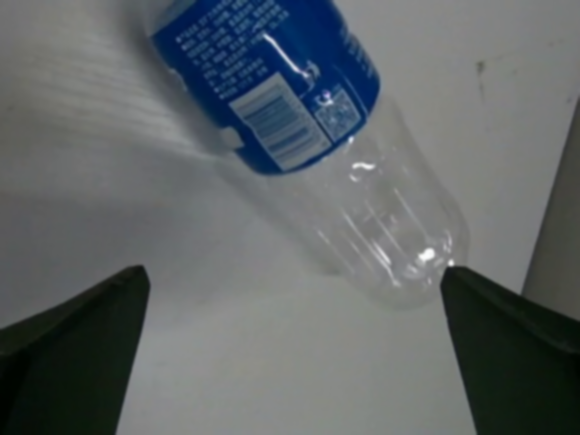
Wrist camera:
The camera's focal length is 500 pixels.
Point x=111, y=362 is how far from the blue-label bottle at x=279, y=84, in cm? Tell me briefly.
Somewhere around 9.3 centimeters.
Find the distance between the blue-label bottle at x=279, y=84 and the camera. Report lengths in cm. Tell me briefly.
15.5 centimeters from the camera.
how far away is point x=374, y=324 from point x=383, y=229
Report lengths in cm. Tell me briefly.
Around 6.0 centimeters, point to point.
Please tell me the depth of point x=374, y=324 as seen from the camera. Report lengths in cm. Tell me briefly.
Roughly 30.1 centimeters from the viewpoint.
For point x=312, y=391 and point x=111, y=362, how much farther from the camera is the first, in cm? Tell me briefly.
About 16.7 centimeters.
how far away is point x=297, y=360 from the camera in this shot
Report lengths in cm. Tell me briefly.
Its depth is about 27.9 centimeters.
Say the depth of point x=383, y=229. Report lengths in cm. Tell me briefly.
28.5 centimeters, roughly.
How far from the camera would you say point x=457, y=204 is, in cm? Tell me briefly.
Its depth is about 31.0 centimeters.
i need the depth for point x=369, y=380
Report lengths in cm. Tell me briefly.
Maybe 31.1 centimeters.
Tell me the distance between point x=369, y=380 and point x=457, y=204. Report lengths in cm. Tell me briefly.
approx 12.3 centimeters
